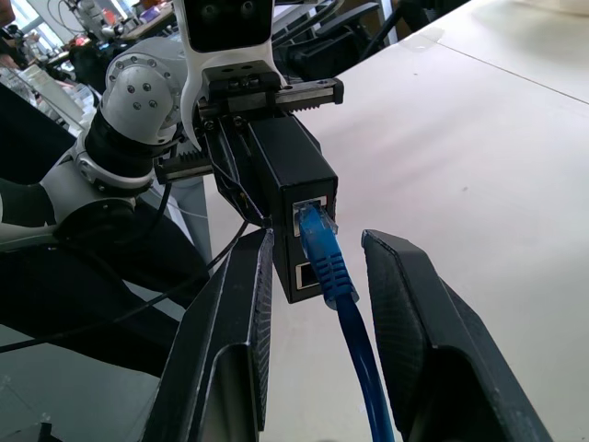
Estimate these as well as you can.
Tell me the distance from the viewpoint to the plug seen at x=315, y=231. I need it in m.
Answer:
0.11 metres
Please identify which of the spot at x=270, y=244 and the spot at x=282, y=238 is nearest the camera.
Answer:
the spot at x=270, y=244
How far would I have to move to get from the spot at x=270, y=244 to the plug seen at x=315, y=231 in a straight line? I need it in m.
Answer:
0.02 metres
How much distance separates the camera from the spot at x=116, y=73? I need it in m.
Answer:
0.23 metres
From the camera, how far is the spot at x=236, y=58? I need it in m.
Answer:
0.17 metres
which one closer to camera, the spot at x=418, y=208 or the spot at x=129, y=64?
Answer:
the spot at x=129, y=64
